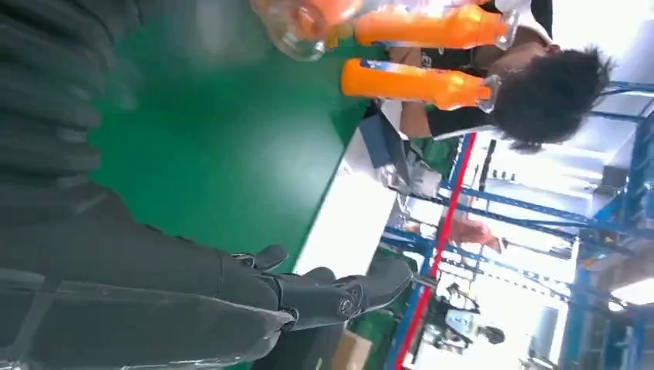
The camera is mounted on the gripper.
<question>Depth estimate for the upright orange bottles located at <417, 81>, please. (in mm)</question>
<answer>Approx. 630 mm.</answer>
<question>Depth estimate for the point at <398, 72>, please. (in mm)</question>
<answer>Approx. 641 mm.</answer>
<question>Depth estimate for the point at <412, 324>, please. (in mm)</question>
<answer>Approx. 1808 mm.</answer>
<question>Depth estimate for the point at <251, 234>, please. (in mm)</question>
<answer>Approx. 532 mm.</answer>
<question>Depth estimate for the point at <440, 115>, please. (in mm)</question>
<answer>Approx. 1017 mm.</answer>
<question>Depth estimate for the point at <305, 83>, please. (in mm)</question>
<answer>Approx. 570 mm.</answer>
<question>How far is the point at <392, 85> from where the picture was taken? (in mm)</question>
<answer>Approx. 647 mm.</answer>
